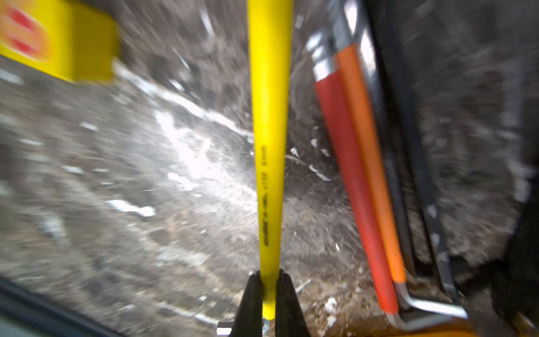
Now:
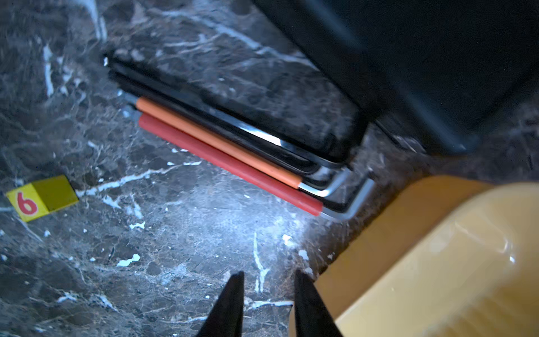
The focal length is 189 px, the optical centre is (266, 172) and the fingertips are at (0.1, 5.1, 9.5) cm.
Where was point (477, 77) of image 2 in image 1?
out of view
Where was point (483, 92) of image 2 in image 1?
out of view
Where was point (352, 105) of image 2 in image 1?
[500, 248]
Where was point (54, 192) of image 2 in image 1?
[92, 46]
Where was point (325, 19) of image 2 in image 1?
out of view
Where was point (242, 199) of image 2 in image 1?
[330, 246]
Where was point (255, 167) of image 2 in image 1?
[383, 238]
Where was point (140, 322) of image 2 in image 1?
[89, 274]
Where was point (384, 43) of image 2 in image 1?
out of view
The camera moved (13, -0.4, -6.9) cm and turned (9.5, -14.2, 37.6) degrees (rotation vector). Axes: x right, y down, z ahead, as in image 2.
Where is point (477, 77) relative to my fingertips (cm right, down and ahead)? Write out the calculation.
In image 1: out of view, so can't triangulate
Depth ≈ 9.7 cm
Right of the camera ≈ 10.9 cm
Down from the camera ≈ -4.6 cm
Offset = (right, down, depth) - fingertips = (10.9, -4.6, 9.7) - (0.1, 5.1, 9.5) = (10.8, -9.7, 0.2) cm
Would closing now pinch that exact spot? no
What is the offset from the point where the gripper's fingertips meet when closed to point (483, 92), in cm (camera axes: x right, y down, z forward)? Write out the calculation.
In image 1: out of view, so can't triangulate
Depth ≈ 9.9 cm
Right of the camera ≈ 11.3 cm
Down from the camera ≈ -3.9 cm
Offset = (right, down, depth) - fingertips = (11.3, -3.9, 9.9) - (0.1, 5.1, 9.5) = (11.2, -9.0, 0.4) cm
Would closing now pinch that exact spot? no
